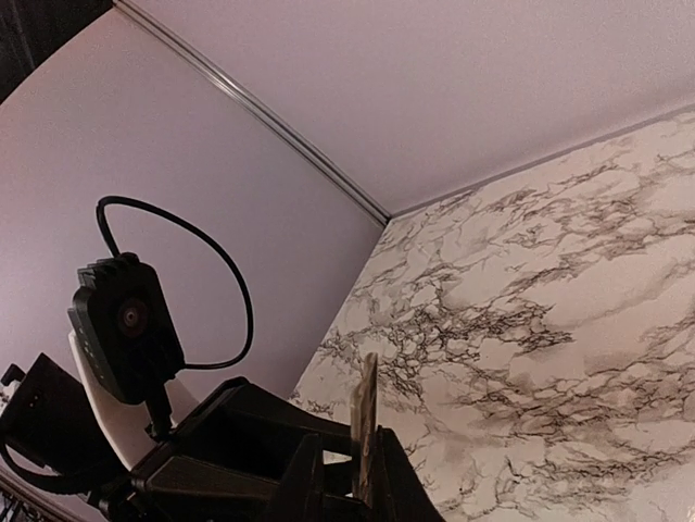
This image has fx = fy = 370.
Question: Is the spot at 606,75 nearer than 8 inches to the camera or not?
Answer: No

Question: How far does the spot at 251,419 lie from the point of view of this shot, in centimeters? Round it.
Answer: ~14 centimeters

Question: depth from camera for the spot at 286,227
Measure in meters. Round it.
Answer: ~0.87 meters

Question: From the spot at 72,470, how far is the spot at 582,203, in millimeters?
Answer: ~569 millimeters

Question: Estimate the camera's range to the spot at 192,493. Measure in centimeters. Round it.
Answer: ~10 centimeters

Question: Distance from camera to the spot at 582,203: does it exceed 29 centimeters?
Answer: Yes

